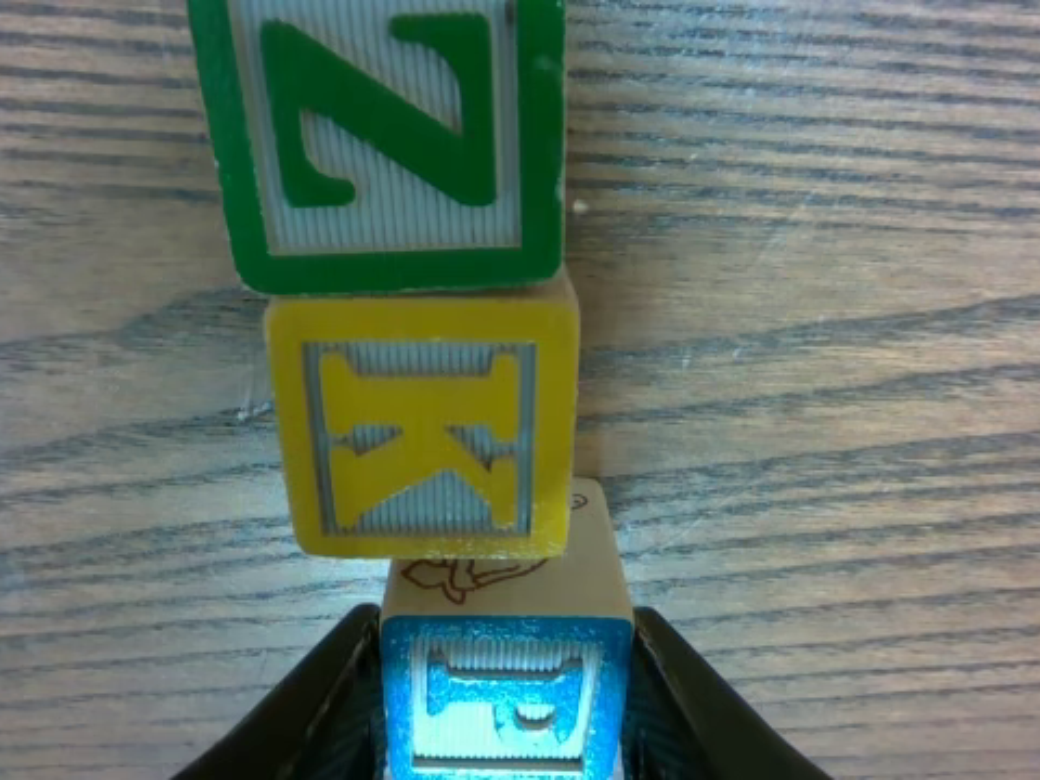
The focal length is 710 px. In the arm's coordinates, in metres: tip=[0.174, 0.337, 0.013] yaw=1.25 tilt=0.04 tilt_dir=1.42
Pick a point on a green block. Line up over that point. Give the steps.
Green block: at (386, 105)
Spot straight below the gripper: (501, 645)
Offset right in the image ≈ -0.010 m
Offset up in the image ≈ 0.068 m
Image right, in the arm's axes = (cos(yaw), sin(yaw)) = (cos(1.25), sin(1.25)) = (0.315, 0.949)
Image up, in the arm's axes = (-sin(yaw), cos(yaw)) = (-0.949, 0.315)
Move = offset right * image right + offset up * image up = -0.010 * (0.315, 0.949) + 0.068 * (-0.949, 0.315) = (-0.068, 0.012) m
Target = tip + move = (0.174, 0.337) + (-0.068, 0.012) = (0.106, 0.349) m
Length of the move = sqrt((-0.068)^2 + 0.012^2) = 0.069 m
Lined up before the move (within 0.02 m)? 0.069 >= 0.02, so no
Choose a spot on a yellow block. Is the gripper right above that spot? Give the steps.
Yellow block: at (425, 380)
Spot straight below the gripper: (501, 645)
Offset right in the image ≈ -0.008 m
Offset up in the image ≈ 0.043 m
Image right, in the arm's axes = (cos(yaw), sin(yaw)) = (cos(1.25), sin(1.25)) = (0.315, 0.949)
Image up, in the arm's axes = (-sin(yaw), cos(yaw)) = (-0.949, 0.315)
Move = offset right * image right + offset up * image up = -0.008 * (0.315, 0.949) + 0.043 * (-0.949, 0.315) = (-0.043, 0.006) m
Target = tip + move = (0.174, 0.337) + (-0.043, 0.006) = (0.131, 0.343) m
Length of the move = sqrt((-0.043)^2 + 0.006^2) = 0.043 m
Lined up (within 0.02 m)? 0.043 >= 0.02, so no
